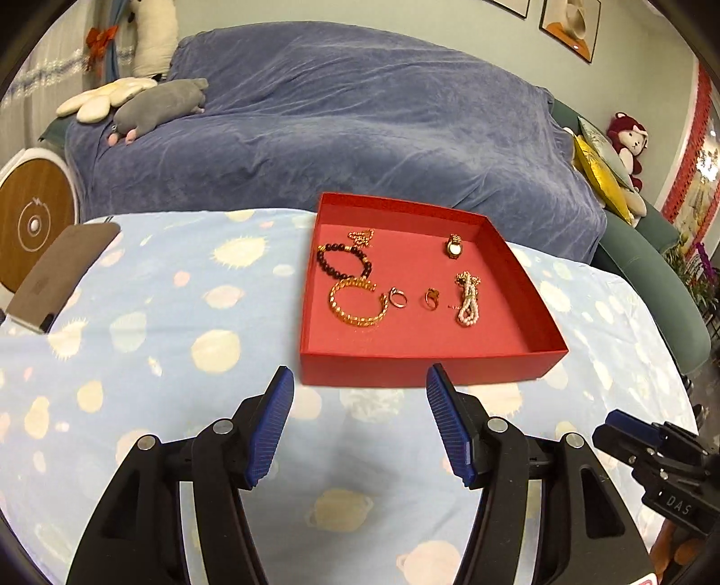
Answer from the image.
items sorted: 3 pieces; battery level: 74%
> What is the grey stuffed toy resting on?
The grey stuffed toy is resting on the sofa.
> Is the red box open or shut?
The red box is open.
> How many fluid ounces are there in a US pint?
16 fluid ounces
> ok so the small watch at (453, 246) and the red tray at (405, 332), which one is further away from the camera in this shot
the small watch
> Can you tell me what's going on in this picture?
Black gripper jaws are in front of a bed-like surface with a patterned blue cloth, where a red box holds several pieces of jewellery, with a fabric-covered sofa behind.
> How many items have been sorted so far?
3 pieces
